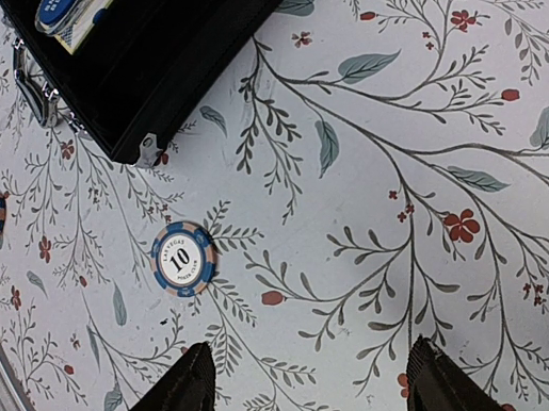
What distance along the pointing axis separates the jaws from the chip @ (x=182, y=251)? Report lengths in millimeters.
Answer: 83
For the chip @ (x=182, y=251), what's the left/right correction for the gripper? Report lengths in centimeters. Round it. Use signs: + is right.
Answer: -7
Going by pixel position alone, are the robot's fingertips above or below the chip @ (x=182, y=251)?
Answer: below
